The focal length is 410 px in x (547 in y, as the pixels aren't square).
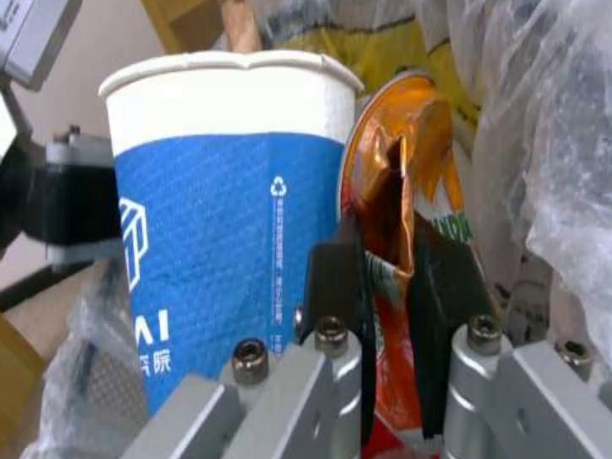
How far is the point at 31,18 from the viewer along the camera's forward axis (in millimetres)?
169

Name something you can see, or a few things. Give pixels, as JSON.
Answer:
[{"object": "orange wrapper", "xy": [399, 172]}, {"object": "blue-white paper cup", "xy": [219, 205]}]

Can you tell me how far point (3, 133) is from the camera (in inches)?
6.89

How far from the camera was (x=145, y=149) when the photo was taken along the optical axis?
0.129 m

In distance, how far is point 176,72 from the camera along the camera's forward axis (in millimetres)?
125

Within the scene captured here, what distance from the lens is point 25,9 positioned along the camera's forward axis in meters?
0.168
